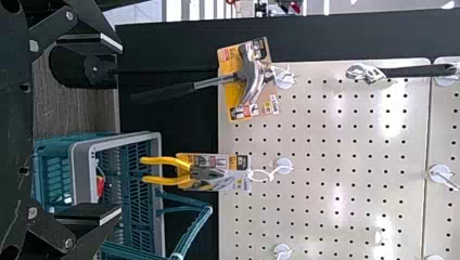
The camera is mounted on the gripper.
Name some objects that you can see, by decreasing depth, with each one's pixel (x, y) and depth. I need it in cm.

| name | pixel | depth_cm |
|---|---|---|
| teal plastic basket | [132, 238] | 51.1 |
| white pegboard hook | [283, 166] | 47.2 |
| white pegboard hook | [283, 78] | 46.8 |
| white pegboard | [357, 151] | 45.6 |
| white pegboard | [442, 233] | 43.9 |
| white pegboard hook | [438, 173] | 42.6 |
| yellow handled pliers | [202, 173] | 42.0 |
| black claw hammer | [255, 74] | 38.5 |

